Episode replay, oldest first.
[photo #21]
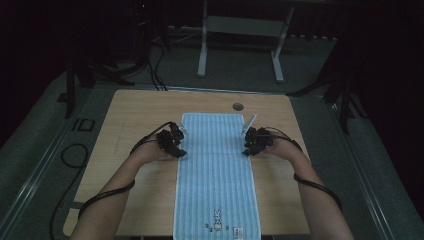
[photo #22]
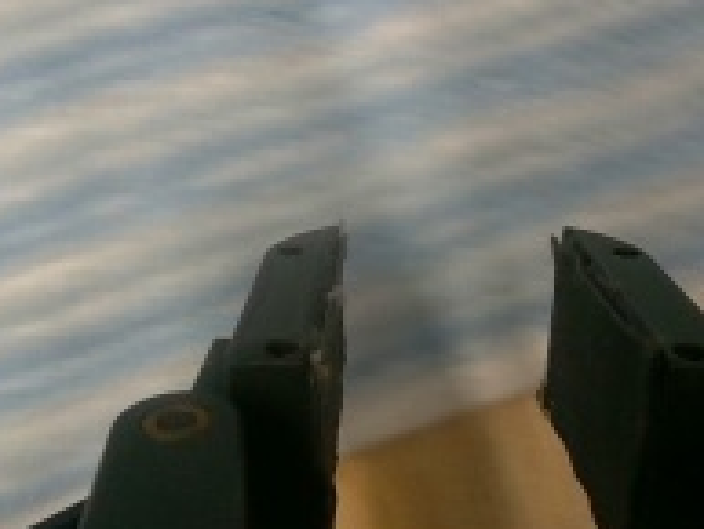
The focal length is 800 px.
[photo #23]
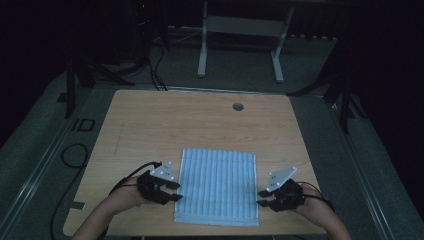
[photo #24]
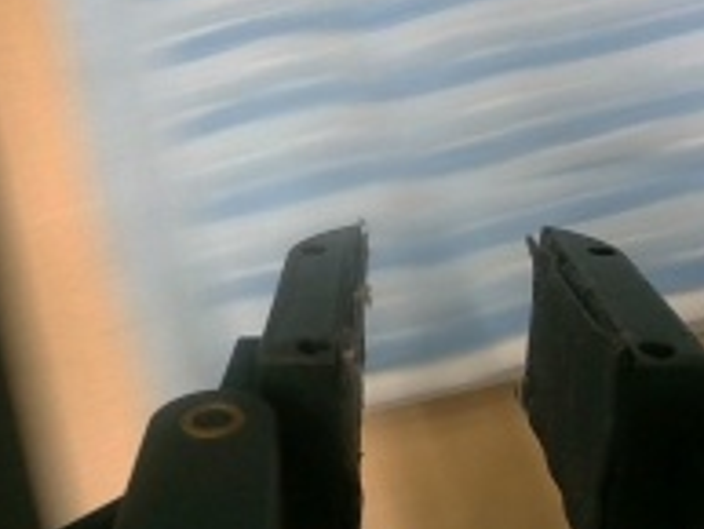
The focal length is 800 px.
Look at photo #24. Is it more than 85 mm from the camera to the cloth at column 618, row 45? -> yes
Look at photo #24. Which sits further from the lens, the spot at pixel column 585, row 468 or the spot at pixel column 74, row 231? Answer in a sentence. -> Of the spot at pixel column 74, row 231 and the spot at pixel column 585, row 468, the more remote from the camera is the spot at pixel column 74, row 231.
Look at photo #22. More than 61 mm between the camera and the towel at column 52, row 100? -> yes
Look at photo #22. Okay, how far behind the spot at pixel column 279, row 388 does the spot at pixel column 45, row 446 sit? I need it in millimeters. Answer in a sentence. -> Relative to the camera, the spot at pixel column 45, row 446 is deeper than the spot at pixel column 279, row 388 by 52 mm.
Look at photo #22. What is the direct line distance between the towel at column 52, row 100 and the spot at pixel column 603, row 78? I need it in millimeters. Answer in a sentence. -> The real-world distance between the towel at column 52, row 100 and the spot at pixel column 603, row 78 is approximately 88 mm.
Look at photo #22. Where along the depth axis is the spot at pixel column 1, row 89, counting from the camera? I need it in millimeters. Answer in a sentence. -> The depth of the spot at pixel column 1, row 89 is 126 mm.
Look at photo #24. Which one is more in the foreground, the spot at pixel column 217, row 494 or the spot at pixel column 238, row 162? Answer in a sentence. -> For the spot at pixel column 217, row 494 versus the spot at pixel column 238, row 162, closer to the camera is the spot at pixel column 217, row 494.
